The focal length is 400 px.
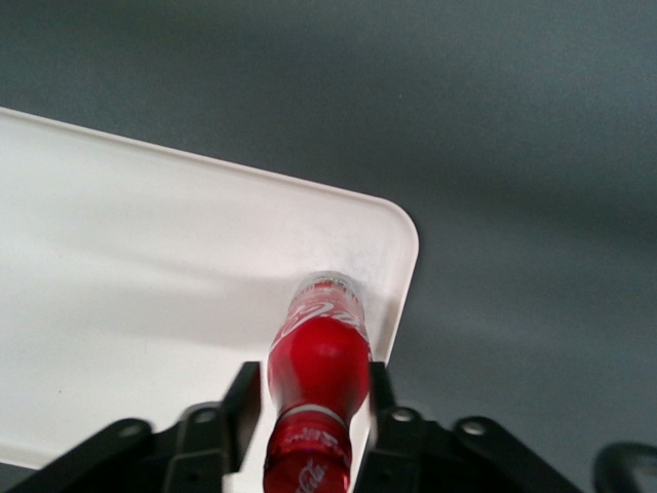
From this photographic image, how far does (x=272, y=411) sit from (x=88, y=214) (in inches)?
8.11

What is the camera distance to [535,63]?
0.279 m

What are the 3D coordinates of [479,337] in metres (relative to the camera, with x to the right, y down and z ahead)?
(0.114, 0.071, 0.308)

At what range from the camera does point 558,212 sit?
29.4 centimetres

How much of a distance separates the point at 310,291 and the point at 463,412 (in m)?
0.167

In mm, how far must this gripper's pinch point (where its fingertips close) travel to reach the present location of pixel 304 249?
151

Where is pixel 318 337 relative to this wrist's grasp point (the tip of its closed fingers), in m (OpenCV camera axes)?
(0.003, -0.012, 0.024)

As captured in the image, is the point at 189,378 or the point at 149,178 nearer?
the point at 149,178

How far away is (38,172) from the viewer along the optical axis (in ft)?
0.945

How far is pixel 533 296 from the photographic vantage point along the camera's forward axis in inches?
11.94

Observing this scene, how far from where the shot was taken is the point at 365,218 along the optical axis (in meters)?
0.293

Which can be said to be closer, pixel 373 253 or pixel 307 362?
pixel 307 362

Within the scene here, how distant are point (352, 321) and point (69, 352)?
0.246 m

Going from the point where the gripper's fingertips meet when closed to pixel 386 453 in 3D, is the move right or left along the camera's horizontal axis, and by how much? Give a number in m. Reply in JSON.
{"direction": "right", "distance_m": 0.022}

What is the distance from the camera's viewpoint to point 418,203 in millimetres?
293

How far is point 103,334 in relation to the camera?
30.5 centimetres

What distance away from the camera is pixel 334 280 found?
28.6 centimetres

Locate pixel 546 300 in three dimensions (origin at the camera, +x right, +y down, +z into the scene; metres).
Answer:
(0.165, 0.041, 0.304)

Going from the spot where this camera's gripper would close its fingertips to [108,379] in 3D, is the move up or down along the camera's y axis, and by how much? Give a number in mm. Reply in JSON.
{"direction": "down", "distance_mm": 52}

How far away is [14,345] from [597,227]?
45.8 centimetres

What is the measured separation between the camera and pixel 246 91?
0.280 m

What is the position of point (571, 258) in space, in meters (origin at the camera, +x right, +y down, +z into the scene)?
(0.181, 0.009, 0.299)

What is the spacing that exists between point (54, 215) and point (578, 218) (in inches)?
15.44

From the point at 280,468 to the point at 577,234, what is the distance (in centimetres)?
27.9
